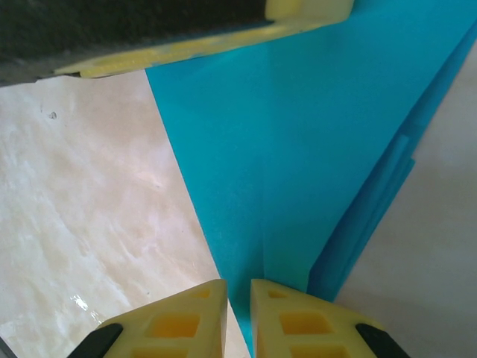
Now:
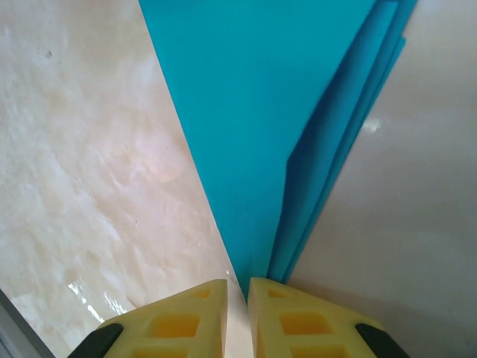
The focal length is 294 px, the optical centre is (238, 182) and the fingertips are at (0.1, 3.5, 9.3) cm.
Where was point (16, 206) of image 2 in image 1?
[13, 254]
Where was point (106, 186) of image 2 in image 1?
[116, 253]
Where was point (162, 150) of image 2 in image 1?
[178, 232]
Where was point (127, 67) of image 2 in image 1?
[141, 146]
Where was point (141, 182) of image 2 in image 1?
[155, 257]
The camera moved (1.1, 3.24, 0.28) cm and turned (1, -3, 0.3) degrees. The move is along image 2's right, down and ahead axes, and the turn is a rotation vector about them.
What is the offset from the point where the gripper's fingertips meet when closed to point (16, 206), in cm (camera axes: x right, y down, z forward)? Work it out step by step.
In image 1: (13, 254)
Lens distortion: small
Corrected for the turn = (13, 254) rotated by (-1, 3, -0.3) degrees = (36, 258)
Parallax in y = 258 - 206 = 52 px
Pixels from centre = 258 - 182 = 76 px
Depth = (focal length * move down - pixels from centre * move ahead) / parallax = (294 * 3.24 - 76 * 0.28) / 52 = (952.56 - 21.28) / 52 = 931.28 / 52 = 17.9 cm
Right of the camera ≈ -13.8 cm
Down from the camera ≈ 1.5 cm
Offset = (right, down, depth) - fingertips = (-13.8, 1.5, 17.9) - (0.1, 3.5, 9.3) = (-13.9, -2.0, 8.6) cm
Between the fingers? no
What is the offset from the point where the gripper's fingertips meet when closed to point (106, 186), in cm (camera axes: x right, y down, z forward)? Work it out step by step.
In image 1: (116, 253)
Lens distortion: small
Corrected for the turn = (116, 253) rotated by (-1, 3, -0.3) degrees = (134, 258)
Parallax in y = 258 - 186 = 72 px
Pixels from centre = 258 - 182 = 76 px
Depth = (focal length * move down - pixels from centre * move ahead) / parallax = (294 * 3.24 - 76 * 0.28) / 72 = (952.56 - 21.28) / 72 = 931.28 / 72 = 12.9 cm
Right of the camera = (x - centre x) * depth / focal length = (106 - 238) * 12.9 / 294 = -5.8 cm
Down from the camera = (y - centre y) * depth / focal length = (186 - 182) * 12.9 / 294 = 0.2 cm
Offset = (right, down, depth) - fingertips = (-5.8, 0.2, 12.9) - (0.1, 3.5, 9.3) = (-5.9, -3.3, 3.6) cm
Between the fingers? no
